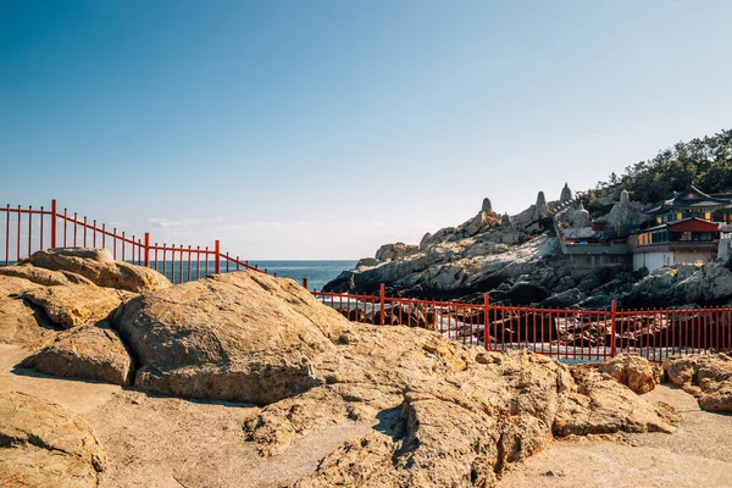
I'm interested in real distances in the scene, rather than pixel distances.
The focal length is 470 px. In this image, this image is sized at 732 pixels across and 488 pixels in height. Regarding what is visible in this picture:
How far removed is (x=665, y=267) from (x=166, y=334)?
38680mm

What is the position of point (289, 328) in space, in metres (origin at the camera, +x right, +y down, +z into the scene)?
(-1.13, 1.25, 6.91)

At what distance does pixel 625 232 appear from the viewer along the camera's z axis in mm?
47031

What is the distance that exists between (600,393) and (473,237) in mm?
50204

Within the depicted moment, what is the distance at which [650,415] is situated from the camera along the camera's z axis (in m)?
7.36

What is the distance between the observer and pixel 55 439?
4.13 m

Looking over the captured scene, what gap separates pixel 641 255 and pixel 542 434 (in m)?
43.0

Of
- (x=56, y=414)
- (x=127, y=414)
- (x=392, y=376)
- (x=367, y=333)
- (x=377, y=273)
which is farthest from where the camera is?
(x=377, y=273)

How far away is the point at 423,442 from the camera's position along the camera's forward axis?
4613mm

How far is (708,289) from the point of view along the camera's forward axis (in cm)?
2995

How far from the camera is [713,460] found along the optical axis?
613 centimetres

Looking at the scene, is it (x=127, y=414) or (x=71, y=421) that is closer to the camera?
(x=71, y=421)

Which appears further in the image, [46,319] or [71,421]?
[46,319]

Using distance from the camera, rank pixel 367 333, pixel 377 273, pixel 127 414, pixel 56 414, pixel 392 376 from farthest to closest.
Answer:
pixel 377 273, pixel 367 333, pixel 392 376, pixel 127 414, pixel 56 414

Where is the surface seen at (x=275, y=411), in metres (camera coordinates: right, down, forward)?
(-1.09, 2.01, 5.62)

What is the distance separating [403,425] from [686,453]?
417 centimetres

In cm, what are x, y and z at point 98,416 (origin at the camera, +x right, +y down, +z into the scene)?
(-298, 192, 521)

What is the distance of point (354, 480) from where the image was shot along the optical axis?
4.21 metres

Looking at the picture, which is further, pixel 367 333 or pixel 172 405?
pixel 367 333

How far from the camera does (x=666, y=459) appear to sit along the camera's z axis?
6.07m

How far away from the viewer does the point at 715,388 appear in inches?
336

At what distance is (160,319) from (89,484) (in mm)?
2634

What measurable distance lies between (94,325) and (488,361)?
6081 millimetres
